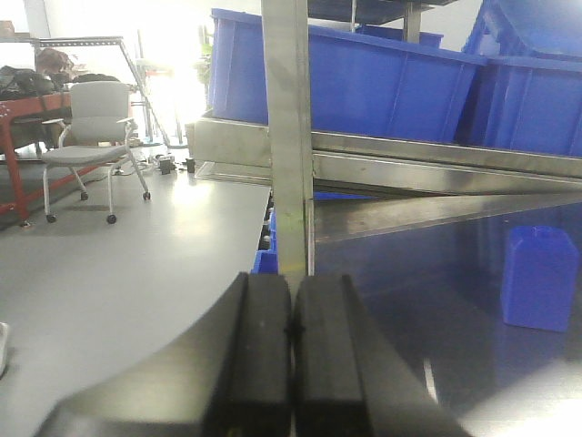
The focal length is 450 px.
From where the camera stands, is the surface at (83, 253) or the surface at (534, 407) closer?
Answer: surface at (534, 407)
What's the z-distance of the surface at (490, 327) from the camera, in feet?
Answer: 1.2
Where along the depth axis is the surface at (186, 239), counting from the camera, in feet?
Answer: 7.8
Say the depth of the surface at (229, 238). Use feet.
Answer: 7.7
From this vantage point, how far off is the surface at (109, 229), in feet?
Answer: 8.6
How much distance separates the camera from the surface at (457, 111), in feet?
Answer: 2.6
